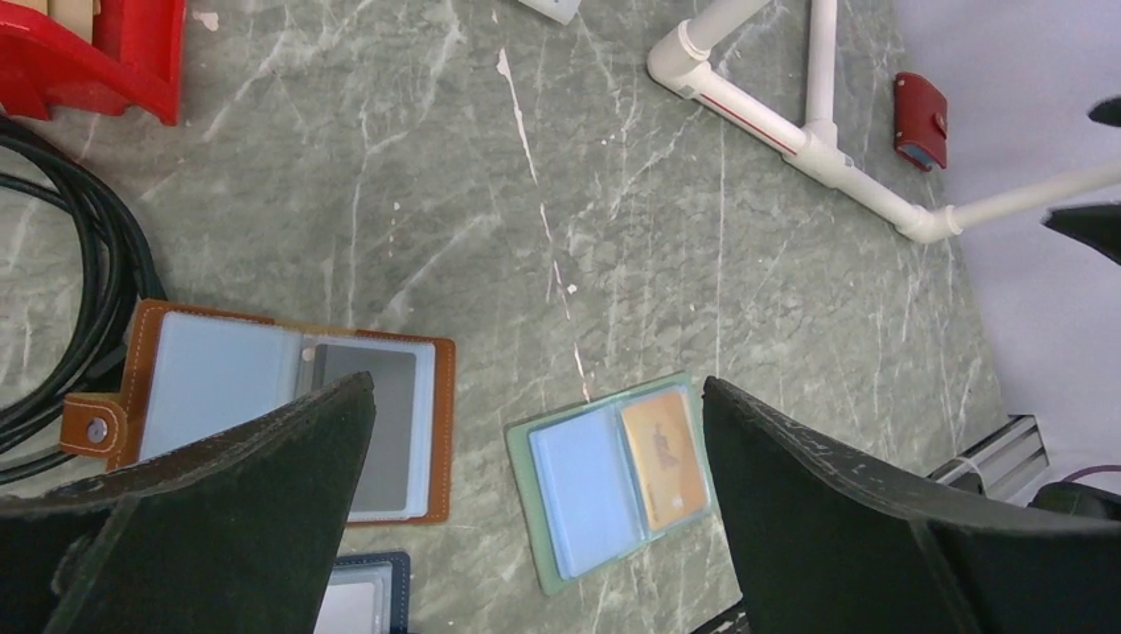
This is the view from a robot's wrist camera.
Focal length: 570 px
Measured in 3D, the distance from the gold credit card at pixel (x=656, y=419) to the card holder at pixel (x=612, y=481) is 6 cm.
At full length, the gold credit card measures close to 9 cm.
